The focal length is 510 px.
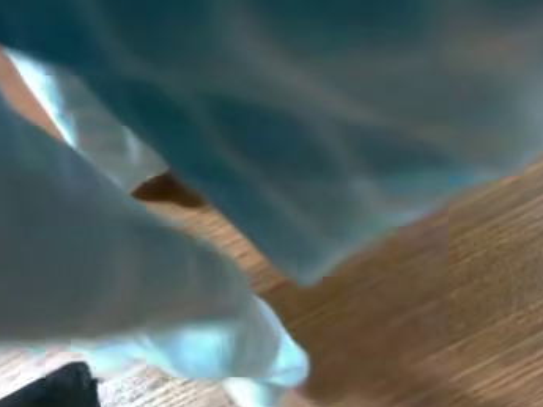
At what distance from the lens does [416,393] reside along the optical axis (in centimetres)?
15.6

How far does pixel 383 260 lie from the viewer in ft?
0.575

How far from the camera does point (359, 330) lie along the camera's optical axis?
6.64 inches

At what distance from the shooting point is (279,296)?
0.596ft

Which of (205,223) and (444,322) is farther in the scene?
(205,223)

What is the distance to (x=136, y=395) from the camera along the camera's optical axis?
0.184 metres

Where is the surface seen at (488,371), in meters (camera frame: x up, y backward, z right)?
(-0.053, -0.152, 0.068)

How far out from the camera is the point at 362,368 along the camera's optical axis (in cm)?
16.4

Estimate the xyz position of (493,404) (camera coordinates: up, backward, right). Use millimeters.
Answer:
(-62, -148, 68)

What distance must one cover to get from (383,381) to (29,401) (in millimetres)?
110

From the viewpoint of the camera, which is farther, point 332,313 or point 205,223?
point 205,223

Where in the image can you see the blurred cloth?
(315, 82)

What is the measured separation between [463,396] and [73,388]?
0.373 ft

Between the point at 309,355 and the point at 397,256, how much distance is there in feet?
0.148

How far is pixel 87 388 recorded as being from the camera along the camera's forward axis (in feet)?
0.322

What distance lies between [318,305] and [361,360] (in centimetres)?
2.4

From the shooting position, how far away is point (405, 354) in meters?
0.161
